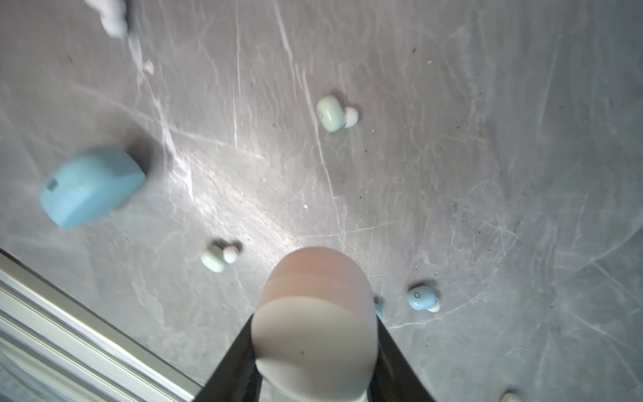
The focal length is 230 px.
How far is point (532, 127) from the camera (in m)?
0.154
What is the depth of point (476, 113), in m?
0.152
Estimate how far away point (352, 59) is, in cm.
14.5
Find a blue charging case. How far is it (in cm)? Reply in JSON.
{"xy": [97, 180], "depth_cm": 13.2}
